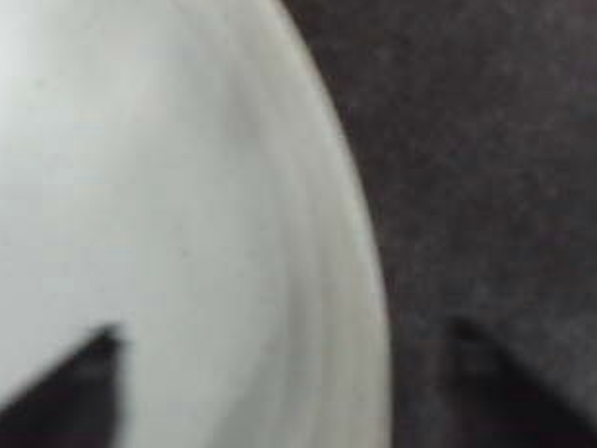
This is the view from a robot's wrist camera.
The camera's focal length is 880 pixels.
The estimated depth of the spot at pixel column 200, row 140 from the camera is 140 mm.
Comparing how far the spot at pixel column 431, row 214 and the spot at pixel column 78, row 262 are from the camera, the nearer is the spot at pixel column 431, row 214.
Straight-line distance, the spot at pixel column 200, row 140 to the spot at pixel column 431, row 214: 38 mm.
The distance from the camera to the spot at pixel column 582, row 291 comes out to 130 mm.
The spot at pixel column 183, row 266 is farther from the camera than the spot at pixel column 94, row 437 by 42 mm.
The depth of the spot at pixel column 442, row 332 is 140 mm.
A string stretched from the spot at pixel column 442, row 332 to the spot at pixel column 78, row 262 would measure 65 mm.
